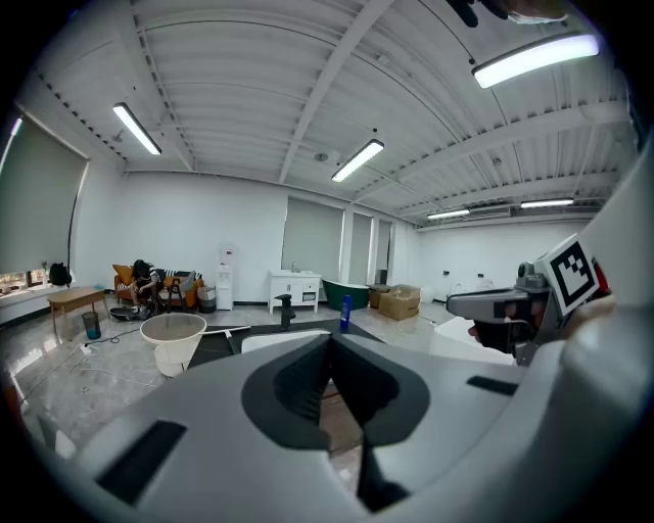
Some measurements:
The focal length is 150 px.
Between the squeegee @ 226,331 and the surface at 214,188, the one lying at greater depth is the surface at 214,188.
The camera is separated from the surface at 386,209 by 4.2 metres.
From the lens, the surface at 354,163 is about 2.0 metres away.
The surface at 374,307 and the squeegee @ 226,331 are 3.6 metres apart.
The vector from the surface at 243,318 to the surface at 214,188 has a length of 2.6 metres.
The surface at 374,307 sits 3.6 metres from the camera.
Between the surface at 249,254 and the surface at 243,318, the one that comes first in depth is the surface at 243,318.
